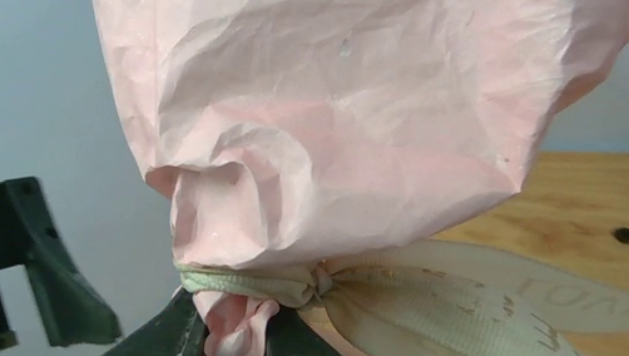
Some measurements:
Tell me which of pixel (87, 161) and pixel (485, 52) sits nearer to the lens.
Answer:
I'd say pixel (485, 52).
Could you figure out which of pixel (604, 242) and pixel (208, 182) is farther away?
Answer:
My answer is pixel (604, 242).
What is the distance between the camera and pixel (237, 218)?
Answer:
I'd say 10.3cm.
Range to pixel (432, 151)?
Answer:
Around 10.5cm.
